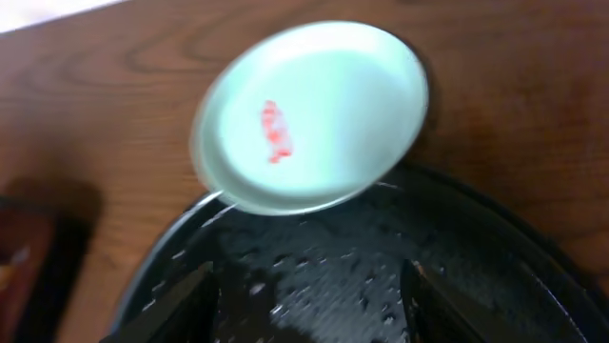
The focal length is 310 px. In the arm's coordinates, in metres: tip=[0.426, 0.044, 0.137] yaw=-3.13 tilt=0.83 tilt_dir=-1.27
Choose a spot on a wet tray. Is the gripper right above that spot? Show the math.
Wet tray: at (362, 276)
Going straight down, the gripper lands at: (361, 285)
Error right in the picture ≈ 0.001 m
Error up in the picture ≈ 0.006 m
Picture right, in the arm's axes = (cos(yaw), sin(yaw)) = (cos(-3.13), sin(-3.13)) = (-1.000, -0.012)
Picture up, in the arm's axes = (-sin(yaw), cos(yaw)) = (0.012, -1.000)
Move = error right * picture right + error up * picture up = 0.001 * (-1.000, -0.012) + 0.006 * (0.012, -1.000) = (-0.001, -0.006) m
Goal = tip + move = (0.426, 0.044) + (-0.001, -0.006) = (0.425, 0.038) m
Length of the move = sqrt((-0.001)^2 + (-0.006)^2) = 0.006 m
Lined up (within 0.02 m)? 0.006 < 0.02, so yes
